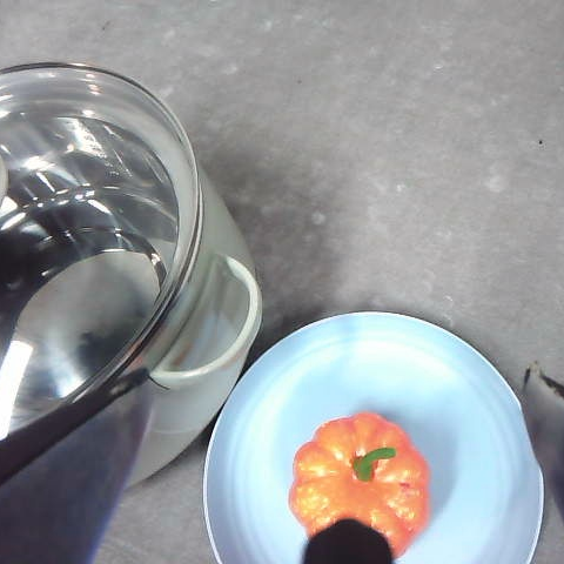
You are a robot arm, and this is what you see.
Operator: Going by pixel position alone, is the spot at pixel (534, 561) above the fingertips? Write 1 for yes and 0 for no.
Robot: 0
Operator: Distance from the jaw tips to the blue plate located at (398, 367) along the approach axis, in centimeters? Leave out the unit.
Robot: 20.0
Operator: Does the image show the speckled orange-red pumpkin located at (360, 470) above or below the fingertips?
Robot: below
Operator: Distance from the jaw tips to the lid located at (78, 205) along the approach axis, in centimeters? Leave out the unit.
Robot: 26.2
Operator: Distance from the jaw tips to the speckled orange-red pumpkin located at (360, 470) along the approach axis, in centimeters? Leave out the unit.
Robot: 10.9
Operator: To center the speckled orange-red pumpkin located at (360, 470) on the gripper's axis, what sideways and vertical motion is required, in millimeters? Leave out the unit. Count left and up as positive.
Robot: (-11, -122)
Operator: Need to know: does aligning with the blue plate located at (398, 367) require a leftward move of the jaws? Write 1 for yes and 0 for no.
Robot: 0
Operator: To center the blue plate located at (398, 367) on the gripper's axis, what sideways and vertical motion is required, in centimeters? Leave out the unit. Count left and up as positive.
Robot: (-4.1, -11.4)
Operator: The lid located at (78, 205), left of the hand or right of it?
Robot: left
